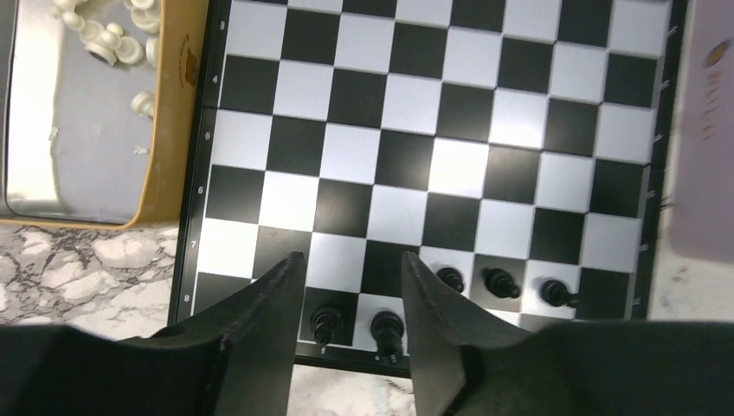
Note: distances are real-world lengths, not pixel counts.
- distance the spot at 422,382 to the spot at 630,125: 0.209 m
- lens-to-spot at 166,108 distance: 0.190 m
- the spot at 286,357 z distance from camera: 0.113 m
